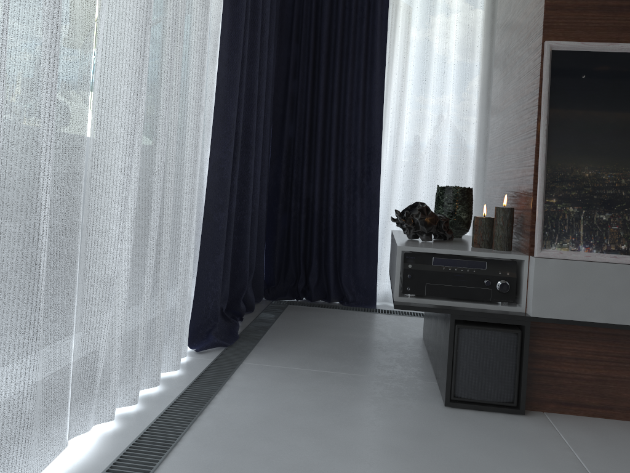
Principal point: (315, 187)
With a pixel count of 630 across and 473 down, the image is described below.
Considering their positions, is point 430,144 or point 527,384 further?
point 430,144

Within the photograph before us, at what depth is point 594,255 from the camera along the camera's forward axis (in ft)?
5.62

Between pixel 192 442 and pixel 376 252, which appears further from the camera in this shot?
pixel 376 252

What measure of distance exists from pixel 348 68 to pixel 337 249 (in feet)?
3.59

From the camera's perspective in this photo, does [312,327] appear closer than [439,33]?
Yes

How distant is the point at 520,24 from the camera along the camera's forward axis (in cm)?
210

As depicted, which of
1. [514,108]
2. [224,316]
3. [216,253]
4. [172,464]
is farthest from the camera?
[224,316]

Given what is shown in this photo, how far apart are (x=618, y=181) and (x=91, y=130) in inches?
61.3

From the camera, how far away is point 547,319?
5.64 feet

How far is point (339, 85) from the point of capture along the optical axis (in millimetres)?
3293

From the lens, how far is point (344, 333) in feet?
8.50

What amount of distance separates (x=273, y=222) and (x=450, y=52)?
1492mm

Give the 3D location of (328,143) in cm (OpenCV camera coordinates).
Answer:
(8, -27, 333)

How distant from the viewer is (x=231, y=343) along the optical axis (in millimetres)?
2282

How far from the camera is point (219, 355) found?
2.12 m

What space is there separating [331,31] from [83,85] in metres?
2.31

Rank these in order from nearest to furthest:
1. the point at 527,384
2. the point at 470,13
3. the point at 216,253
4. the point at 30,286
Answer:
the point at 30,286
the point at 527,384
the point at 216,253
the point at 470,13

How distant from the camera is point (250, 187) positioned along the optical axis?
2.65m

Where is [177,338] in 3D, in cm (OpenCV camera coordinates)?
(-48, 53, 190)

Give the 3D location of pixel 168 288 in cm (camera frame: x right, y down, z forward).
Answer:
(-51, 35, 188)

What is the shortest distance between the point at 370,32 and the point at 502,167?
4.69ft

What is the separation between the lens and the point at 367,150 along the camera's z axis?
10.8 feet

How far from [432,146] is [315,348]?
1545 millimetres
